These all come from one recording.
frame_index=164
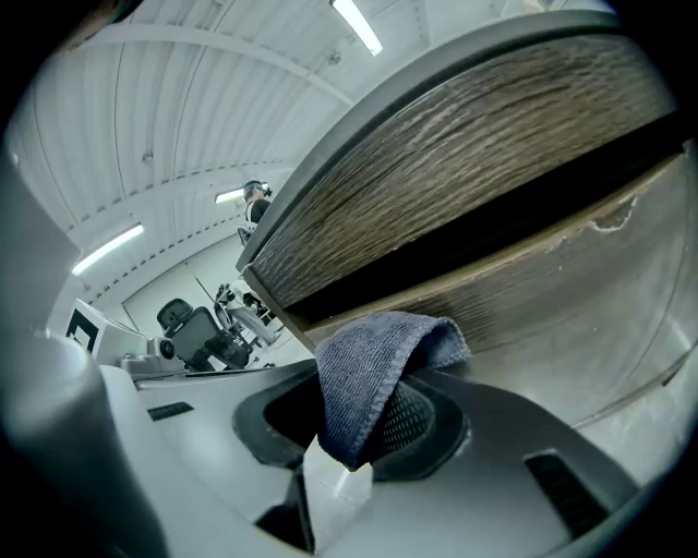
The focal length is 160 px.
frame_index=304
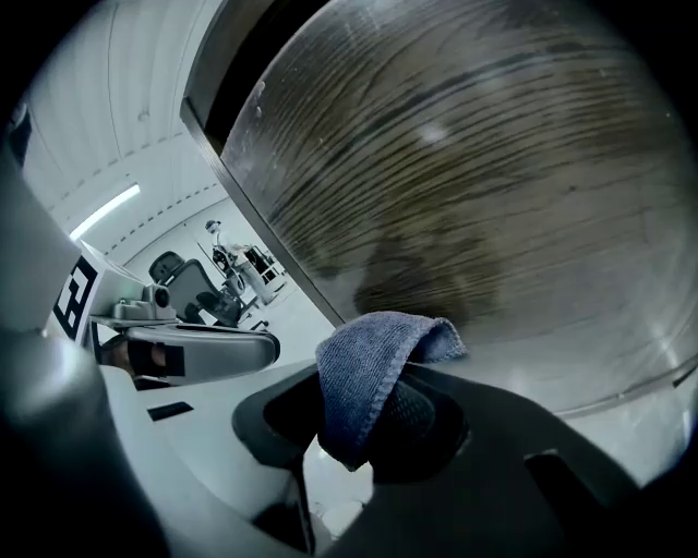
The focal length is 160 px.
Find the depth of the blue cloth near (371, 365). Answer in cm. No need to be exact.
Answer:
7 cm
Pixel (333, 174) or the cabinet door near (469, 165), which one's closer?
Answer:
The cabinet door near (469, 165)
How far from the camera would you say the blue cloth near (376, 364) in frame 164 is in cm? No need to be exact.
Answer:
7 cm
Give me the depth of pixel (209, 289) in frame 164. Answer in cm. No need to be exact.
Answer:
307 cm
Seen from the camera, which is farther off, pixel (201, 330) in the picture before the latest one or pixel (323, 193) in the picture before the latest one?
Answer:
Pixel (201, 330) in the picture before the latest one
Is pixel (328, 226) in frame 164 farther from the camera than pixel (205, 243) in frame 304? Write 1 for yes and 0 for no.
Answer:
0
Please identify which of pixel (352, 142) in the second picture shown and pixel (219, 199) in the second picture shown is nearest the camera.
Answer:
Pixel (352, 142) in the second picture shown
